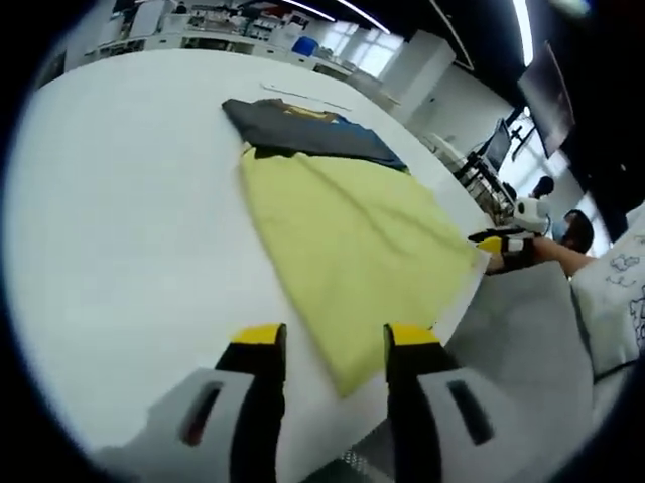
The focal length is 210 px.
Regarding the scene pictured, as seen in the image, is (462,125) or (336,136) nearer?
(336,136)

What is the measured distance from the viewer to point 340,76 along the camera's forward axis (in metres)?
2.605

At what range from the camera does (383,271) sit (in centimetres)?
20.7

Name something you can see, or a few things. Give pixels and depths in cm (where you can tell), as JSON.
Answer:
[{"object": "yellow garment", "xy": [343, 243], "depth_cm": 20.2}, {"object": "white table", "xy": [132, 221]}, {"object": "folded dark shirt", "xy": [301, 132], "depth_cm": 29.6}]

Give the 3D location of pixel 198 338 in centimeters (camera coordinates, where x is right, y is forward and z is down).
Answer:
(-7.9, 9.7, 6.1)

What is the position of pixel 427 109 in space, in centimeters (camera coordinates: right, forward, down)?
(239.7, 424.9, -318.9)

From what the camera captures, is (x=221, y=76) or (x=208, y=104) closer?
(x=208, y=104)

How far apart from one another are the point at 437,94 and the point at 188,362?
5948 mm

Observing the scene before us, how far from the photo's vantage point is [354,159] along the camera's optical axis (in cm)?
33.6

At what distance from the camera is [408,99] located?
3.611 metres

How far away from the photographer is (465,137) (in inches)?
149.50

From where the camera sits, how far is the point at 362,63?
4407 mm

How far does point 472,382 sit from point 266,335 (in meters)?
0.097

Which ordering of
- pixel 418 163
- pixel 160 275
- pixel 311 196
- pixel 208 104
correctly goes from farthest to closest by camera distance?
pixel 418 163 → pixel 208 104 → pixel 311 196 → pixel 160 275

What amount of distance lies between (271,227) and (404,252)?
15.6 centimetres

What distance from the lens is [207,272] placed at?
0.125 m

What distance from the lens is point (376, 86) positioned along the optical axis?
2275 millimetres

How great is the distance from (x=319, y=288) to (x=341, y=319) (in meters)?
0.029
